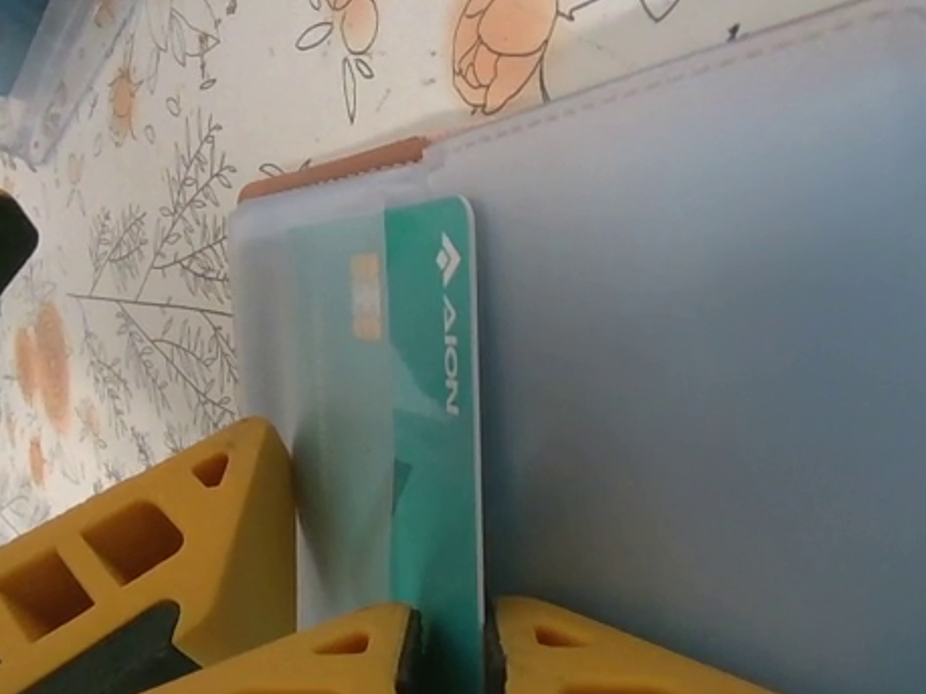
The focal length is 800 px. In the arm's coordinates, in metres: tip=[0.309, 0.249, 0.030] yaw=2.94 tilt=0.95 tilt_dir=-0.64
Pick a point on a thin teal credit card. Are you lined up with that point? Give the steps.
Thin teal credit card: pixel (429, 371)
Where the gripper would land if lowered vertically: (451, 639)
Error right in the picture ~ -0.004 m
Error up in the picture ~ 0.031 m
Picture right, in the arm's axes = (cos(yaw), sin(yaw)) = (cos(2.94), sin(2.94)) = (-0.980, 0.200)
Picture up, in the arm's axes = (-sin(yaw), cos(yaw)) = (-0.200, -0.980)
Move = error right * picture right + error up * picture up = -0.004 * (-0.980, 0.200) + 0.031 * (-0.200, -0.980) = (-0.002, -0.031) m
Goal = tip + move = (0.309, 0.249) + (-0.002, -0.031) = (0.307, 0.218) m
Length of the move = sqrt((-0.002)**2 + (-0.031)**2) = 0.031 m
Lined up (within 0.02 m)? 0.031 >= 0.02, so no
